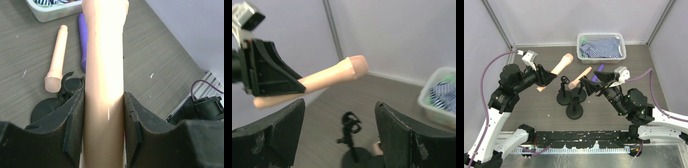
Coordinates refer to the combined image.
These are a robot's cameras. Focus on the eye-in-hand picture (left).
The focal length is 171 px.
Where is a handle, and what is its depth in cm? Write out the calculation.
Pixel: (104, 57)
Opposite edges: (85, 73), (122, 73)
Size in pixels = 122 - 85 = 37 px
Physical size ~ 3.1 cm
Distance from the camera = focal length * physical size / size in pixels = 171 * 3.1 / 37 = 14.3 cm
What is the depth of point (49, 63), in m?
0.519
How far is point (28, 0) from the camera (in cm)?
45.8
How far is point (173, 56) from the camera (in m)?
0.763
